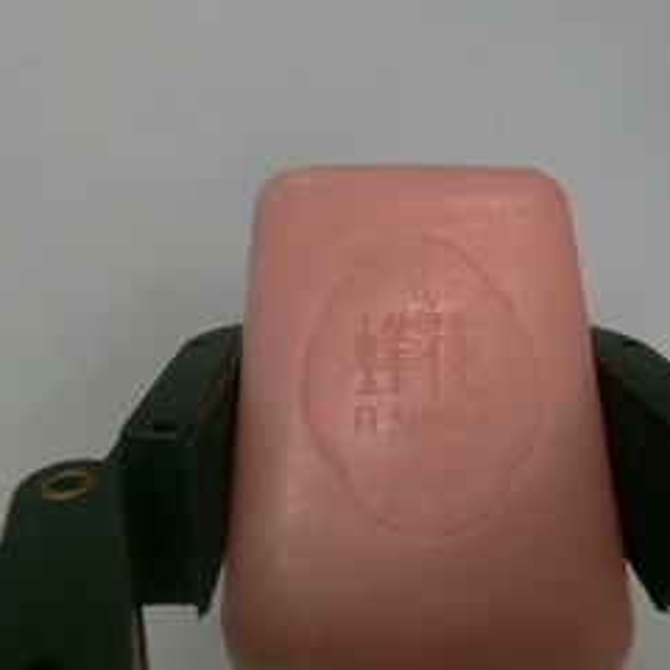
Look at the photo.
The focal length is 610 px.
<question>Would the stamped oval emblem near (422, 389) go between two walls 0.061 meters apart?</question>
<answer>Yes</answer>
<question>Depth estimate for the pink soap bar near (428, 548), please.</question>
<answer>About 0.072 meters</answer>
